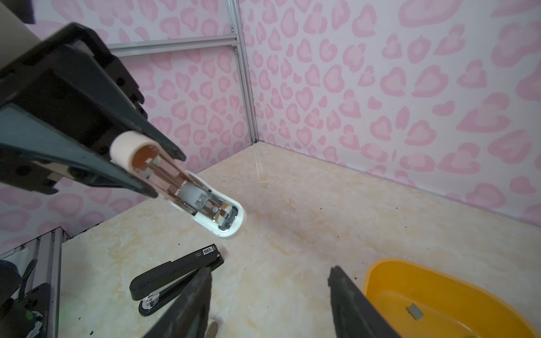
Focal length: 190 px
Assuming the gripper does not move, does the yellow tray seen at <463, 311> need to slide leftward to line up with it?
yes

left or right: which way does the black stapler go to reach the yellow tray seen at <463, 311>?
right

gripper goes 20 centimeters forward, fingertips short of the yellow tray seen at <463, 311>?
no

